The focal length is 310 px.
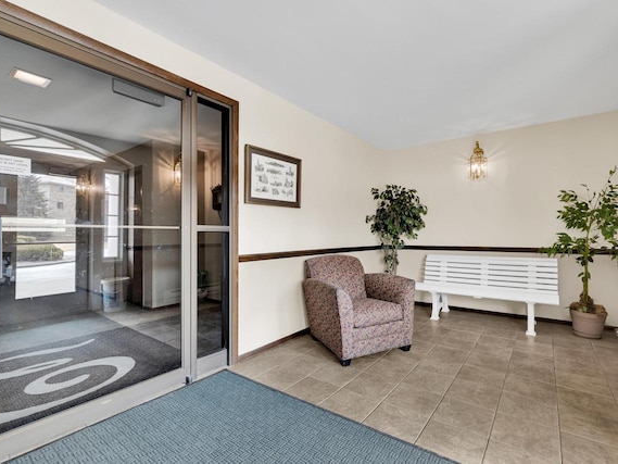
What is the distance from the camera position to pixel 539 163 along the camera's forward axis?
370 cm

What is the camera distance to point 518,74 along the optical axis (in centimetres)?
255

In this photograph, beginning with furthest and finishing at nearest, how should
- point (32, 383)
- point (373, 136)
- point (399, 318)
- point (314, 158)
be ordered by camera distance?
point (373, 136) > point (314, 158) > point (399, 318) > point (32, 383)

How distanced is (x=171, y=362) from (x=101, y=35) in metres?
2.20

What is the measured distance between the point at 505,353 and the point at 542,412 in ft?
3.26

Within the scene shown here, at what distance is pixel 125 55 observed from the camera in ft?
6.61

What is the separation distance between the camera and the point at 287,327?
318 cm

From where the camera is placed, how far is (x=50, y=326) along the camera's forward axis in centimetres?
186

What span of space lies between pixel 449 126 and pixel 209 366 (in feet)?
12.3

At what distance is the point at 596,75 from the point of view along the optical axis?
255 centimetres

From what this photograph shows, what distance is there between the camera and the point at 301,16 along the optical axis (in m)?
1.97

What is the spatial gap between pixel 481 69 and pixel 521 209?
213 cm

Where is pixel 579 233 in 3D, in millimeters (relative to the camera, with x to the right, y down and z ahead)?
(3169, 14, 3479)

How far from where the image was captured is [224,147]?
2.65 m

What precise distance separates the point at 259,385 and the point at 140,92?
2223 mm

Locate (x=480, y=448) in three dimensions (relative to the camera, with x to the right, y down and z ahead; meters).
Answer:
(0.91, 1.14, 1.59)

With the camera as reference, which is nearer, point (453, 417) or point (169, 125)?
point (453, 417)

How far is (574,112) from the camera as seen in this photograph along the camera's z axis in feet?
10.9

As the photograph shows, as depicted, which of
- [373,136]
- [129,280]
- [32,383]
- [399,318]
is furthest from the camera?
[373,136]

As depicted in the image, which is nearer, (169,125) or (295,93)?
(169,125)

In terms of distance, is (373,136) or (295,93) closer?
(295,93)

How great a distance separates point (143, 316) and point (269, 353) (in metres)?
1.13

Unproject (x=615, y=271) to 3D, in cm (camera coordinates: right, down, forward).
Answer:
(343, 44, 330)
